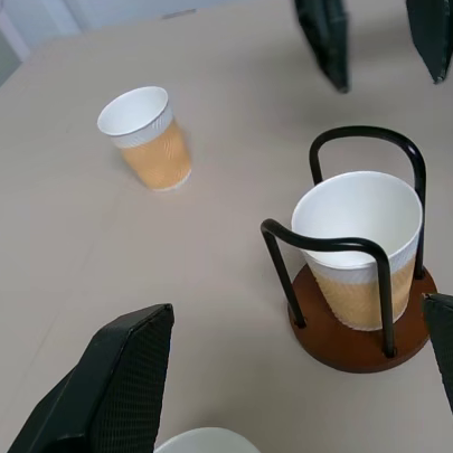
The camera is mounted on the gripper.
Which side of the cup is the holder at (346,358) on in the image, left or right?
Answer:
Right.
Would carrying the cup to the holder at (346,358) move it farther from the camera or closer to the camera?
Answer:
Closer.
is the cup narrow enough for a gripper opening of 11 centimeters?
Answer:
Yep.
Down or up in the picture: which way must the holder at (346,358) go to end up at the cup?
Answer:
Up.
